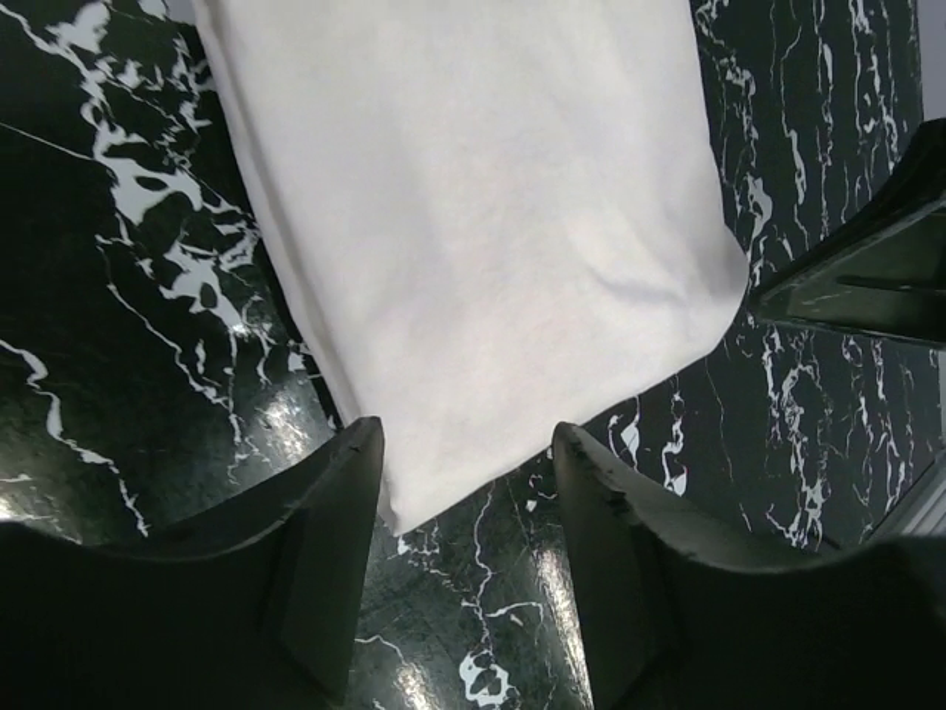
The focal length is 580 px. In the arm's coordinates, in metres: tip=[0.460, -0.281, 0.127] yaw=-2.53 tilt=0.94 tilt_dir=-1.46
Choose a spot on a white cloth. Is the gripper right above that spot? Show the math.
White cloth: at (481, 178)
Spot straight below the gripper: (349, 395)
Error right in the image: about 0.050 m
Error up in the image: about 0.085 m
Image right, in the arm's axes = (cos(yaw), sin(yaw)) = (cos(-2.53), sin(-2.53)) = (-0.819, -0.574)
Image up, in the arm's axes = (-sin(yaw), cos(yaw)) = (0.574, -0.819)
Move = error right * image right + error up * image up = 0.050 * (-0.819, -0.574) + 0.085 * (0.574, -0.819) = (0.008, -0.098) m
Target = tip + move = (0.460, -0.281) + (0.008, -0.098) = (0.468, -0.379) m
Distance to move = sqrt(0.008^2 + (-0.098)^2) = 0.098 m
Lined up (within 0.02 m)? 0.098 >= 0.02, so no
